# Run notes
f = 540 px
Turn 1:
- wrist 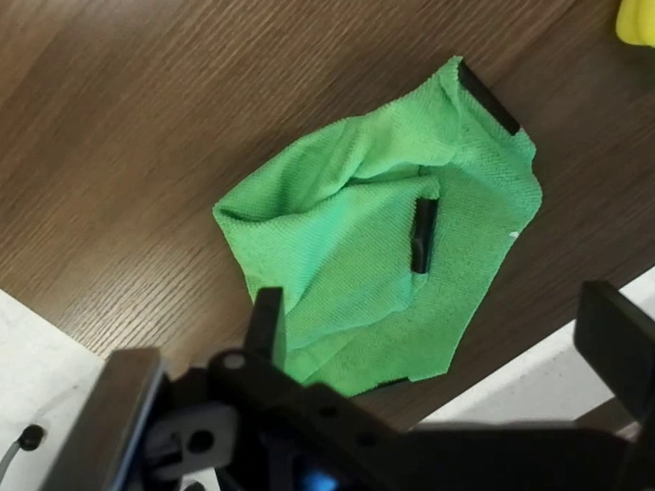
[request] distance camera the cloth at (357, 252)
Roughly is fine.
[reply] 33 centimetres
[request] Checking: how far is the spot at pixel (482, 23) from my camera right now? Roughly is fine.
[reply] 28 centimetres
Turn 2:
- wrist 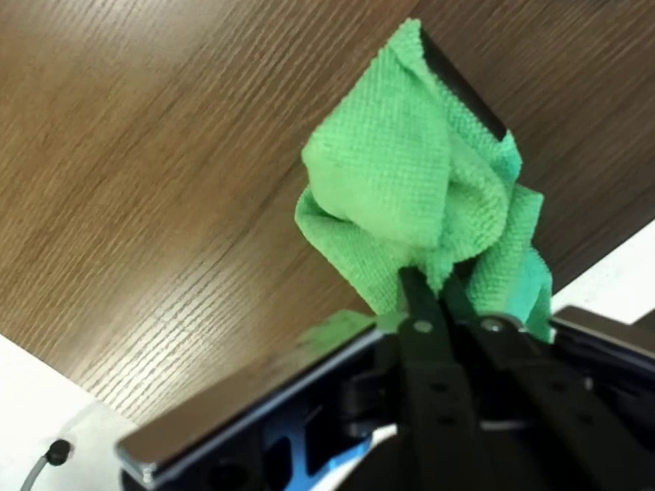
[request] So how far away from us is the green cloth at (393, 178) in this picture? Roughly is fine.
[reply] 15 centimetres
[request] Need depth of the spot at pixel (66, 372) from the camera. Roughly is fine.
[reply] 36 centimetres
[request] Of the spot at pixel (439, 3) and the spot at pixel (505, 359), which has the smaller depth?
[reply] the spot at pixel (505, 359)
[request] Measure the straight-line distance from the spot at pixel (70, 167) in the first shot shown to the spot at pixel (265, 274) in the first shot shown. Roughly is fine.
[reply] 13 centimetres
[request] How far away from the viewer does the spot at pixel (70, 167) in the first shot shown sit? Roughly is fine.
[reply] 33 centimetres
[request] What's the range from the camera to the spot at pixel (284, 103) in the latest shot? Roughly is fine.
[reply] 27 centimetres
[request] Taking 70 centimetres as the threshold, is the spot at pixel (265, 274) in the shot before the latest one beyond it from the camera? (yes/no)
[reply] no
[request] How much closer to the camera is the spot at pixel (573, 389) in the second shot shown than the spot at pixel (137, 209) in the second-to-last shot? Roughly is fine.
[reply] 24 centimetres
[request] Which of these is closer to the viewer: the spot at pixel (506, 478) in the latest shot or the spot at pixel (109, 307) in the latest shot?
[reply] the spot at pixel (506, 478) in the latest shot
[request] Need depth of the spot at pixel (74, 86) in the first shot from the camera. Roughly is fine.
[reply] 31 centimetres
